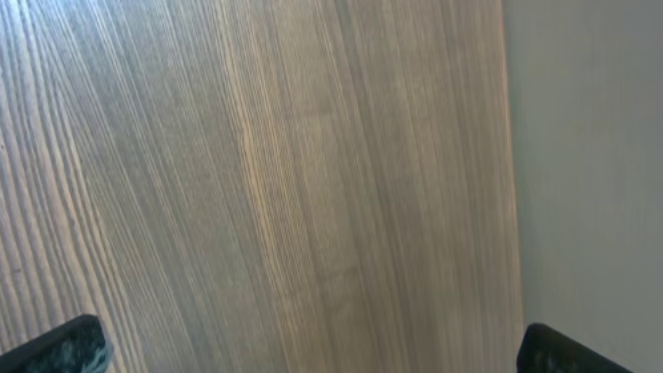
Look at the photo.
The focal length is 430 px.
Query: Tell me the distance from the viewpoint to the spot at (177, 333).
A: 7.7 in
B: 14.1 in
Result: B
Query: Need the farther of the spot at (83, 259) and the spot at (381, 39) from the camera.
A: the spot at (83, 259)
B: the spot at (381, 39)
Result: B
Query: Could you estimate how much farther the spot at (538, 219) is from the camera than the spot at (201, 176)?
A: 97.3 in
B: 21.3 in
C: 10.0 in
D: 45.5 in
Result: C
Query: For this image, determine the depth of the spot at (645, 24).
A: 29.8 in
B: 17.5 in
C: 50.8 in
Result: B
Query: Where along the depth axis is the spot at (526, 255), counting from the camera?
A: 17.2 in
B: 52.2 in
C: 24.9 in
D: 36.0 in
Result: C
